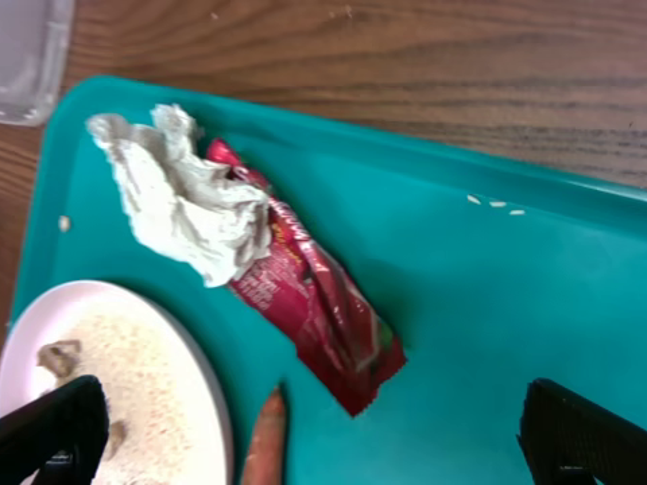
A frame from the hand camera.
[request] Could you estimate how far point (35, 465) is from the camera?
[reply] 71 millimeters or so.
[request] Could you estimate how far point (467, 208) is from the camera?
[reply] 195 millimeters or so.
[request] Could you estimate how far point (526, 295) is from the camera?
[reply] 186 millimeters or so.
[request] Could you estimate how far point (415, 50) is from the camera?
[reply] 206 millimeters or so.
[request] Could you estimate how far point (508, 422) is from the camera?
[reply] 189 millimeters or so.
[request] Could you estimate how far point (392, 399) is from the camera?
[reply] 207 millimeters or so.
